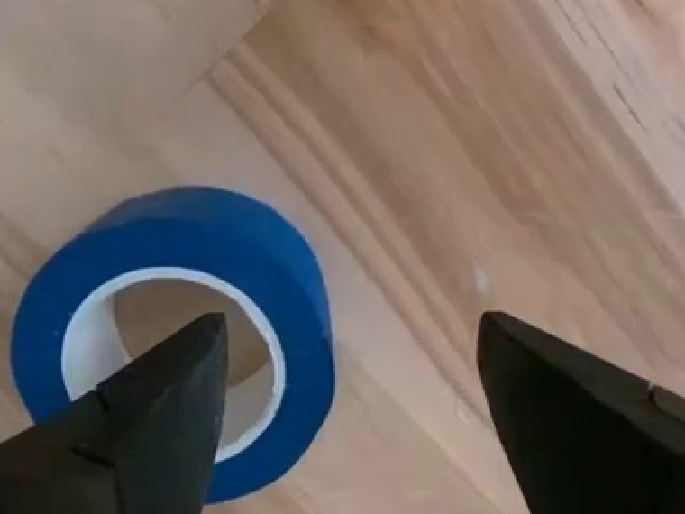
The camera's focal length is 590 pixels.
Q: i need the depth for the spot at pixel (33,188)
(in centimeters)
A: 12.3 cm
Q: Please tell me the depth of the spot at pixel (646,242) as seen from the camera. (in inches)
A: 5.3 in
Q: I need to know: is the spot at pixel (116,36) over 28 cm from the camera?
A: No
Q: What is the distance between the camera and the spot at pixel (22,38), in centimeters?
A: 11.3 cm
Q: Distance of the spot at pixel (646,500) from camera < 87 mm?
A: Yes
